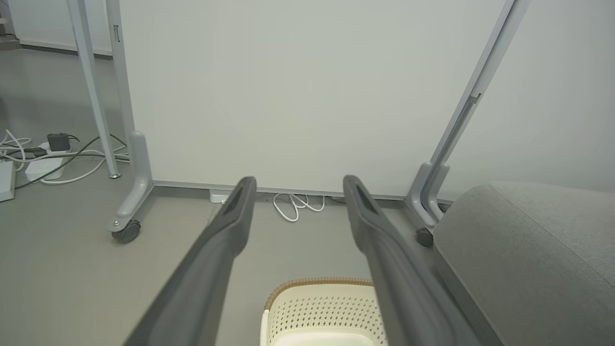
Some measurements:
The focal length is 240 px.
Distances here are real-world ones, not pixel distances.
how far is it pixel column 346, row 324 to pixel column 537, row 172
103.3 centimeters
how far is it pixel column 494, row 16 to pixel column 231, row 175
90.3 centimeters
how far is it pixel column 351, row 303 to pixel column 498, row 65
80.1 centimeters
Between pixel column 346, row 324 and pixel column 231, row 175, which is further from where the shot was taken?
It's pixel column 231, row 175.
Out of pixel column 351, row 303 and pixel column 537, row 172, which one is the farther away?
Pixel column 537, row 172 sits farther back.
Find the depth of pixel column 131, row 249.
Somewhere near 60.4 centimeters.
